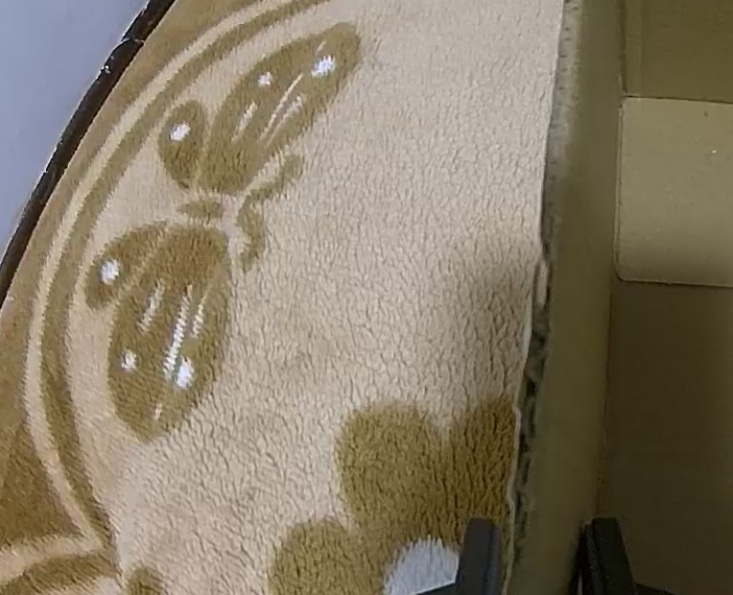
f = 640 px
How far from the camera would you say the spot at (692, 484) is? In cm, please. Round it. Around 15 centimetres.
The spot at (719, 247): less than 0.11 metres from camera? No.
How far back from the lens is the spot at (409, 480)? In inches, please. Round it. The spot at (409, 480) sits about 8 inches away.
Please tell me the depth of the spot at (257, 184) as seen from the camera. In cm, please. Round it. Somewhere near 27 centimetres.
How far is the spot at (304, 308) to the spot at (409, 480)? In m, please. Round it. Straight line: 0.08 metres.
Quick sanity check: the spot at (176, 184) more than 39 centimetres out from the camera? No.
